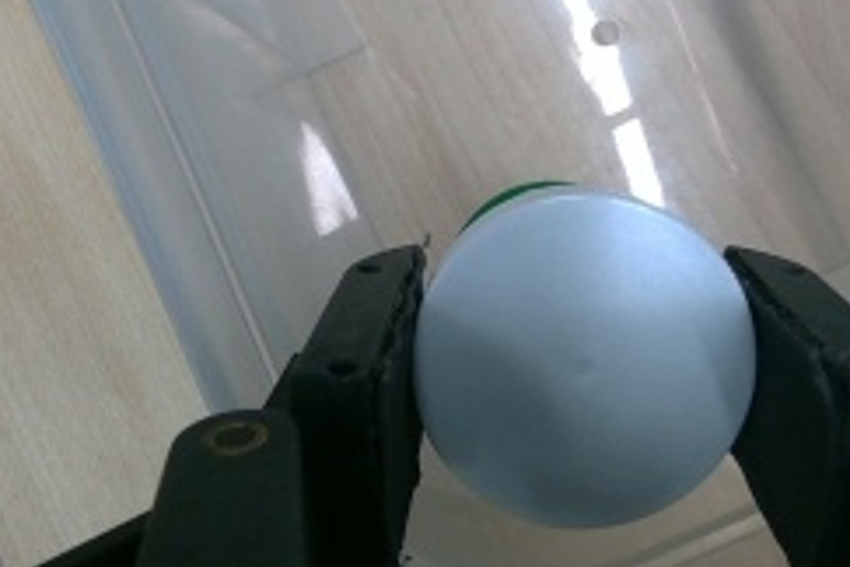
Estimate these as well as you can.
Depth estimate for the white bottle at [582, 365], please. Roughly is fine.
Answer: 8 centimeters, roughly.
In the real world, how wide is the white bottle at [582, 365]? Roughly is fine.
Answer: That'd be about 4 centimeters.
